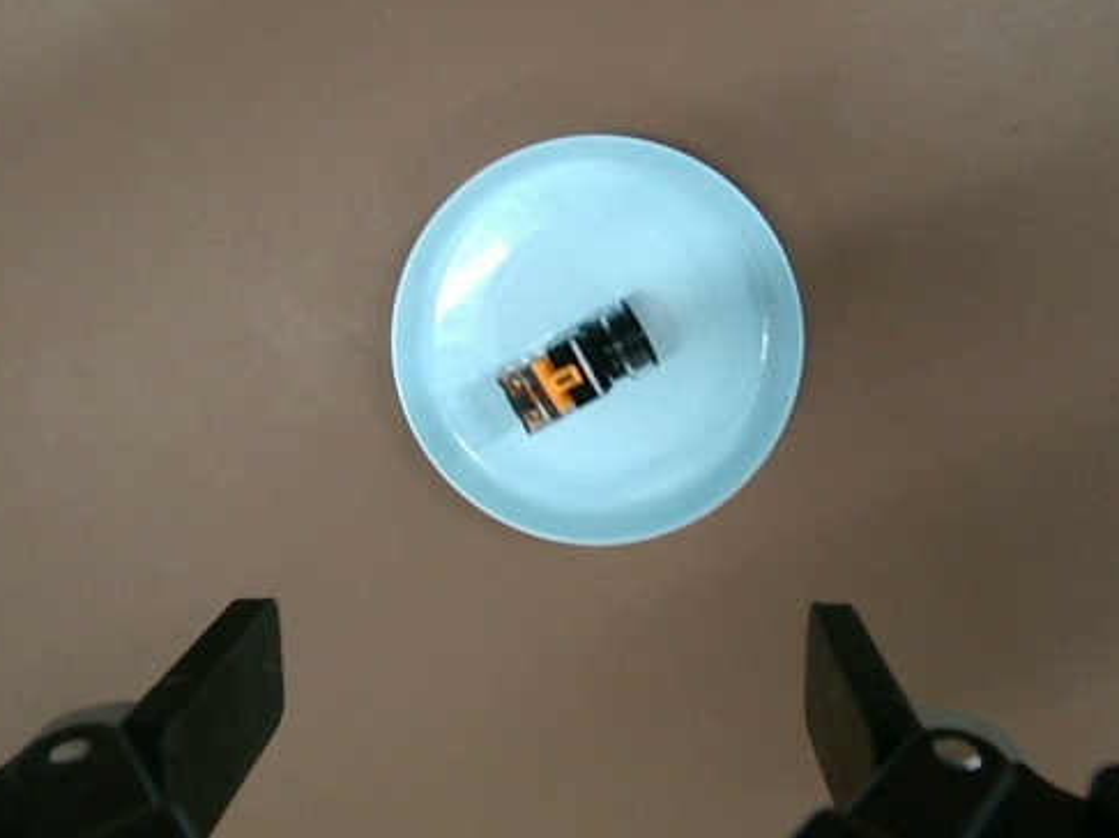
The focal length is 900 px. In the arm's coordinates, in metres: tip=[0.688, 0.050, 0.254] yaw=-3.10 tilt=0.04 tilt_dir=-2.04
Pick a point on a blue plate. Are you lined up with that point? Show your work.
Blue plate: pixel (581, 224)
Going straight down, the gripper lands at: (570, 417)
Gap right in the picture: about 0.007 m
Gap up in the picture: about 0.090 m
Picture right, in the arm's axes = (cos(yaw), sin(yaw)) = (cos(-3.10), sin(-3.10)) = (-0.999, -0.042)
Picture up, in the arm's axes = (-sin(yaw), cos(yaw)) = (0.042, -0.999)
Move = gap right * picture right + gap up * picture up = 0.007 * (-0.999, -0.042) + 0.090 * (0.042, -0.999) = (-0.003, -0.090) m
Goal = tip + move = (0.688, 0.050) + (-0.003, -0.090) = (0.685, -0.040) m
Length of the move = sqrt((-0.003)^2 + (-0.090)^2) = 0.090 m
Lined up (within 0.02 m)? 0.090 >= 0.02, so no
